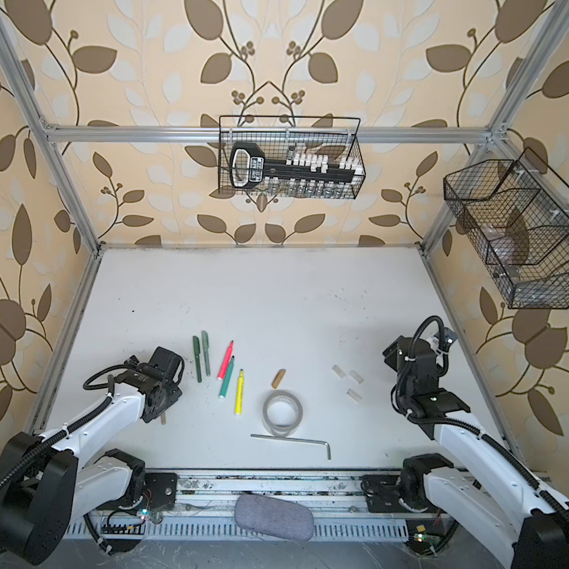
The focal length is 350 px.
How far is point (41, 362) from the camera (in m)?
0.96
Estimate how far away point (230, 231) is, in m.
1.22
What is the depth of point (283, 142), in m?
0.93
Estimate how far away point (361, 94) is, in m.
0.87
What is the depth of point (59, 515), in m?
0.43
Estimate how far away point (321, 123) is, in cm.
92.2
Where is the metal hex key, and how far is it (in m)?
(294, 439), 0.825 m
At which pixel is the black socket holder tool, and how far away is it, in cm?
(249, 168), 85.2 cm
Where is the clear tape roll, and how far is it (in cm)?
(283, 412), 86.3 cm
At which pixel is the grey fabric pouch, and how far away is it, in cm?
(268, 516), 69.4 cm
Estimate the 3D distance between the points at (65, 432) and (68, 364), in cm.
56.6
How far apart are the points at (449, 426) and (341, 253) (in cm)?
74.6
